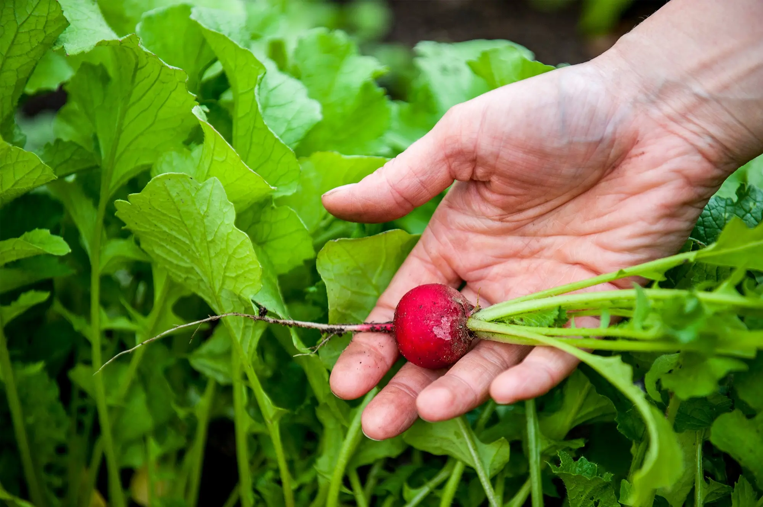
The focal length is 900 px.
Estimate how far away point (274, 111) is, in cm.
36.9
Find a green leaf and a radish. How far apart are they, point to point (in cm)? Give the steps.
Green leaf: pixel (251, 111), depth ~ 35.3 cm
Radish: pixel (432, 325), depth ~ 34.3 cm
Offset in the image plane ~ 10.9 cm
Depth offset = 35.3 - 34.3 = 1.0 cm
Total distance = sqrt(offset in the image plane**2 + depth offset**2) = sqrt(10.9**2 + 1.0**2) = 10.9 cm
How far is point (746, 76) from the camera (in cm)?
35.2
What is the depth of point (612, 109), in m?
0.354
